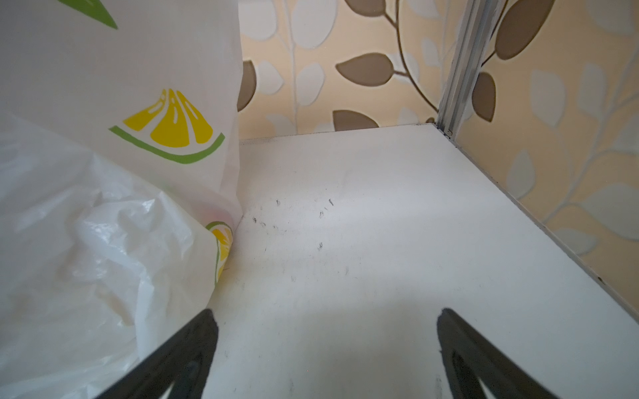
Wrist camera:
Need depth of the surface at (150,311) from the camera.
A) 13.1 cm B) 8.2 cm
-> A)
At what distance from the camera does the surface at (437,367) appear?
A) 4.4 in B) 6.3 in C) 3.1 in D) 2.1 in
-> B)
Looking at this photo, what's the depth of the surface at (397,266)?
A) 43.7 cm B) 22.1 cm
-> B)
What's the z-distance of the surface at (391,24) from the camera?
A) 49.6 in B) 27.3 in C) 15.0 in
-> C)
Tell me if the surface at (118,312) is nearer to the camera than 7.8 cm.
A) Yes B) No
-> B)
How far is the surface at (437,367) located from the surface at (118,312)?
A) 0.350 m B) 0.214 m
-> B)
